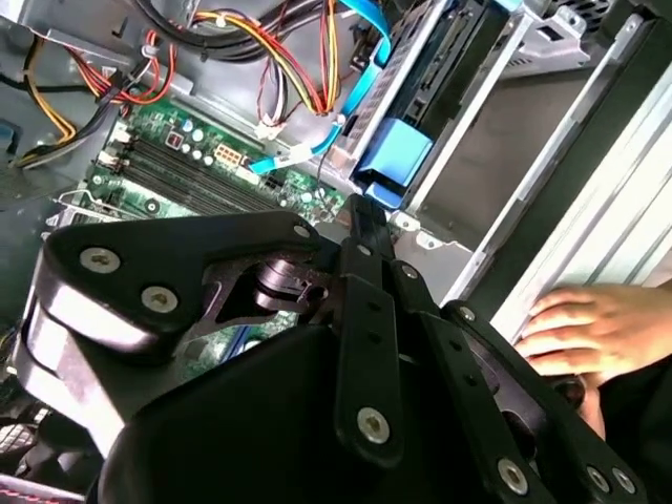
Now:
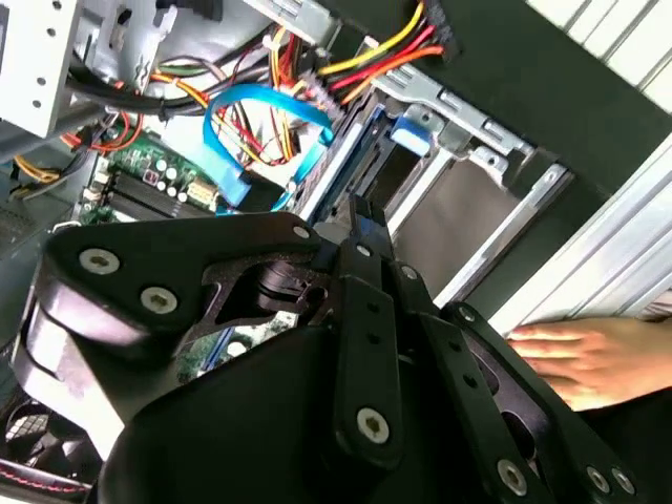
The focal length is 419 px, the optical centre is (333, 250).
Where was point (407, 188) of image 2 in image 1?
[493, 58]
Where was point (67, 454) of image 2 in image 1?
[63, 465]
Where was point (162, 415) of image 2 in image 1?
on the gripper
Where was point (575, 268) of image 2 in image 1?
[586, 234]
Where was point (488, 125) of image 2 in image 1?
out of view
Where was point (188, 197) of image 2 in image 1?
[214, 161]
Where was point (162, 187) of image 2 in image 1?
[186, 149]
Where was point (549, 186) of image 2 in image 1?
[630, 36]
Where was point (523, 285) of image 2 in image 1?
[613, 143]
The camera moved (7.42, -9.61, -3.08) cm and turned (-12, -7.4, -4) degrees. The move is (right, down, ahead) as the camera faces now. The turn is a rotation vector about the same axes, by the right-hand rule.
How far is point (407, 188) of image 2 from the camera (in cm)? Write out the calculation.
Match in image 1: (493, 58)
Lens distortion: small
Corrected for the turn = (493, 58) rotated by (12, 7.4, 4) degrees = (606, -63)
Parallax in y = -63 − 188 = -251 px
Pixels from centre = -63 − 250 = -313 px
Depth = (focal length × move down − pixels from centre × move ahead) ÷ parallax = (419 × (-9.61) − (-313) × (-3.08)) ÷ (-251) = (-4026.59 − 964.04) ÷ (-251) = -4990.63 ÷ (-251) = 19.9 cm
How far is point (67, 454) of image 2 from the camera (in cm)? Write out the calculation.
Match in image 1: (63, 465)
Lens distortion: small
Corrected for the turn = (63, 465) rotated by (12, 7.4, 4) degrees = (141, 339)
Parallax in y = 339 − 454 = -115 px
Pixels from centre = 339 − 250 = 89 px
Depth = (focal length × move down − pixels from centre × move ahead) ÷ parallax = (419 × (-9.61) − 89 × (-3.08)) ÷ (-115) = (-4026.59 − (-274.12)) ÷ (-115) = -3752.47 ÷ (-115) = 32.6 cm
